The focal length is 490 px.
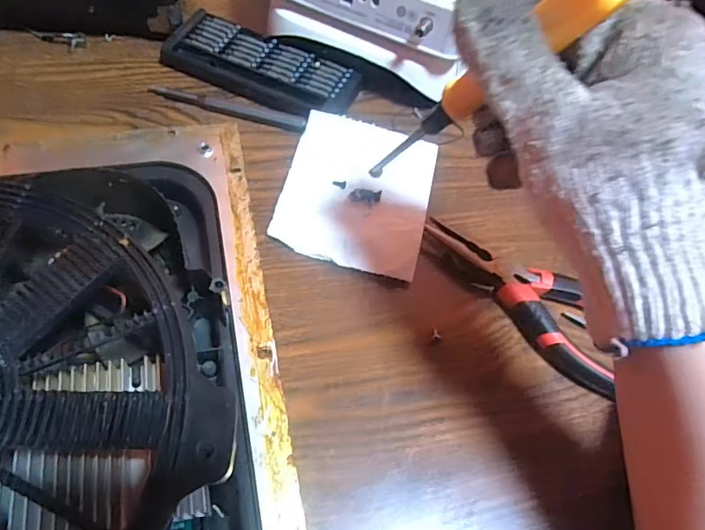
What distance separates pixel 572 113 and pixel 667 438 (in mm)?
126

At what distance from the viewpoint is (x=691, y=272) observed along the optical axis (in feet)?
0.560

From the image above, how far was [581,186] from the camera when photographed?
17.8 centimetres

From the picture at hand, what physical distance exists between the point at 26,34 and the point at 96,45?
55 mm

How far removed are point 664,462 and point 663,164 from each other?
11.3cm

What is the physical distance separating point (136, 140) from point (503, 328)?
0.946 feet

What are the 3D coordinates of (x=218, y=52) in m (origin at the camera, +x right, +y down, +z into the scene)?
(-0.109, -0.168, 0.397)

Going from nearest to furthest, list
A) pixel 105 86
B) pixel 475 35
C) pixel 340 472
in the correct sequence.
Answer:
1. pixel 475 35
2. pixel 340 472
3. pixel 105 86

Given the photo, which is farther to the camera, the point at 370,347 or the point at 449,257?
the point at 449,257

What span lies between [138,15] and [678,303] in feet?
1.314

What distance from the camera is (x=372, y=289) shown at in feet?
1.057

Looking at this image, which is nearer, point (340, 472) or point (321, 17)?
point (340, 472)

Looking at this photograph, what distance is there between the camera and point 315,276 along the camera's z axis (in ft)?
1.049

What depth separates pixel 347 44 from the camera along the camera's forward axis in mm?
392

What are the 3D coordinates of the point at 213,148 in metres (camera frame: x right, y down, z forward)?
(-0.103, -0.084, 0.358)

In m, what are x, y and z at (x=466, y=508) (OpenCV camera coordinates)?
(0.061, 0.132, 0.259)

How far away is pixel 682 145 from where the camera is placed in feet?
0.548

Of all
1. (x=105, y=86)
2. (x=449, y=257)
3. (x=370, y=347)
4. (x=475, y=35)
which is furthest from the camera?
(x=105, y=86)

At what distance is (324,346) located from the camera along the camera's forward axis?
0.970ft

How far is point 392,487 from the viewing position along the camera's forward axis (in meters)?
0.258

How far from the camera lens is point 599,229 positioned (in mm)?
179

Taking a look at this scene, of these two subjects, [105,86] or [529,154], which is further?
[105,86]

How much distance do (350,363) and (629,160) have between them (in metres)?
0.178
